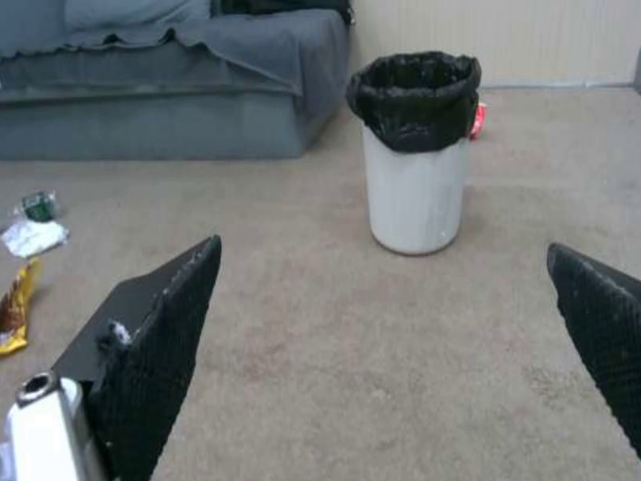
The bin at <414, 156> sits 701 mm from the camera.
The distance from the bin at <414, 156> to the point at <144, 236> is 680 mm.
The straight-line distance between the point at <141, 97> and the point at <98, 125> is 214 mm.
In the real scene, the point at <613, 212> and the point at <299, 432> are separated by 787 mm, point to point.
